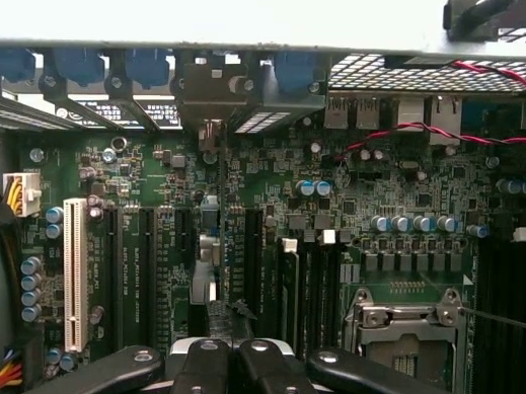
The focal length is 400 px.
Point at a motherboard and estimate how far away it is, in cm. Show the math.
Location: (333, 243)
Edge pixels: (23, 232), (477, 251)
Span in the image = sqrt((477 - 23)^2 + (251 - 232)^2) = 454 px
Actual span: about 27.2 cm
Distance = focal length * actual span / span in the image = 400 * 27.2 / 454 = 24.0 cm
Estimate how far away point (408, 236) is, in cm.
23.9
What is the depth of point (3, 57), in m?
0.109
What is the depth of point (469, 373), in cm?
24.5
